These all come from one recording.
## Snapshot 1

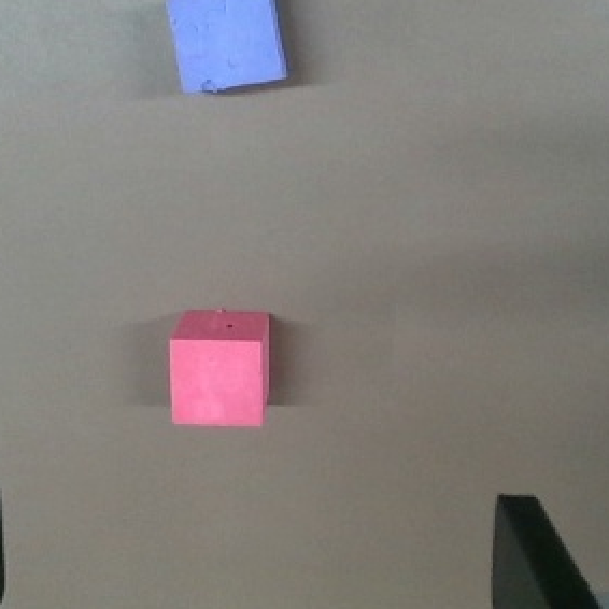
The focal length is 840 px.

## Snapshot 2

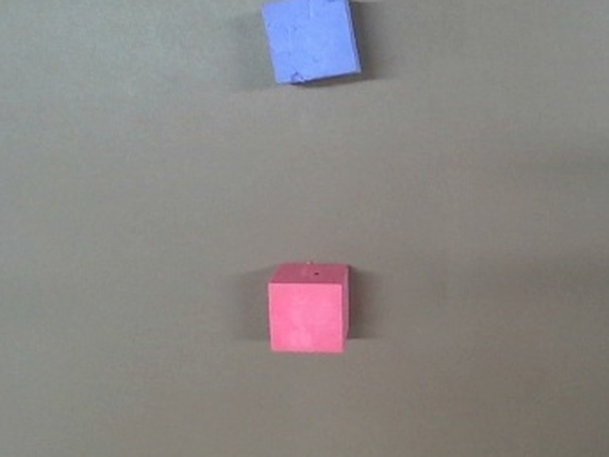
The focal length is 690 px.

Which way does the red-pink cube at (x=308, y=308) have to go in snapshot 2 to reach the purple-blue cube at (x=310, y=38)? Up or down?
up
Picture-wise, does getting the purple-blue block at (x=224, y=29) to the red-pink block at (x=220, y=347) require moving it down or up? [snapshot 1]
down
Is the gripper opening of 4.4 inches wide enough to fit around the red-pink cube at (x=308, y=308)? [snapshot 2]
yes
